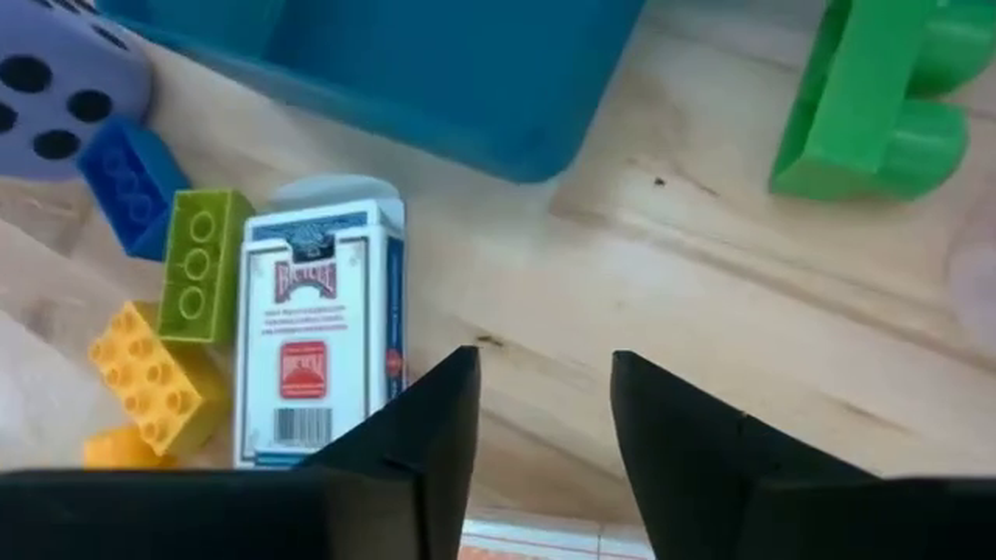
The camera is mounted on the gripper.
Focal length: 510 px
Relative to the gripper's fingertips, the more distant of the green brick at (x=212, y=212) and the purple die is the purple die.
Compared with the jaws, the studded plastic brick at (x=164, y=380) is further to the left in the image.
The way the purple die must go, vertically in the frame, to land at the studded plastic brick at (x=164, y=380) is down.
